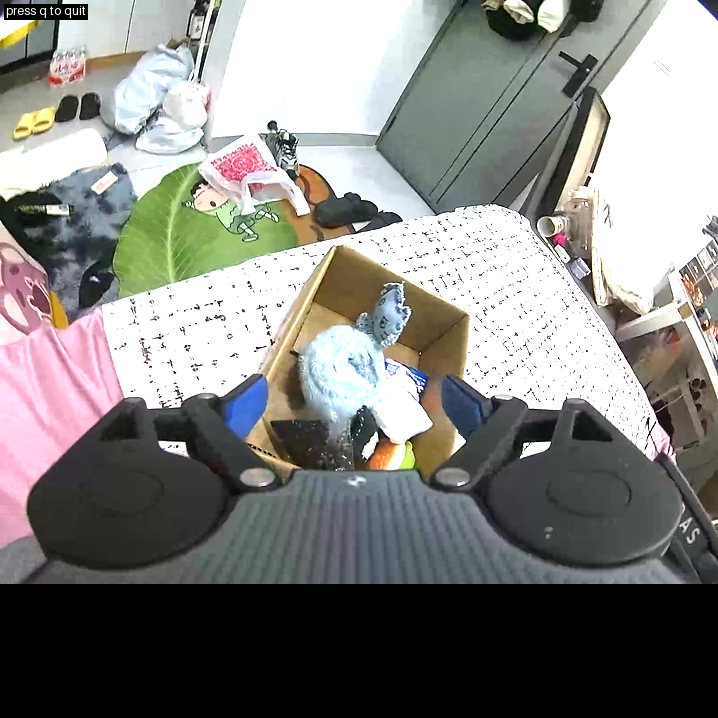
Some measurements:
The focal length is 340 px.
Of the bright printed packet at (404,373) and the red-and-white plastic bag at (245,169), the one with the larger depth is the red-and-white plastic bag.
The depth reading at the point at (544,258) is 67 cm.
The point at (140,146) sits 95 cm from the camera.
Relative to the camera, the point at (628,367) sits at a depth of 57 cm.
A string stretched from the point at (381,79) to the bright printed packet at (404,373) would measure 142 cm.
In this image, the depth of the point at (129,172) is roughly 90 cm.
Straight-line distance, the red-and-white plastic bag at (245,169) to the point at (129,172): 44 cm.
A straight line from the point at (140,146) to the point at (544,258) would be 134 cm long.
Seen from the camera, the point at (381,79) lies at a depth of 126 cm.
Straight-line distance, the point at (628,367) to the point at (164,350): 87 cm.
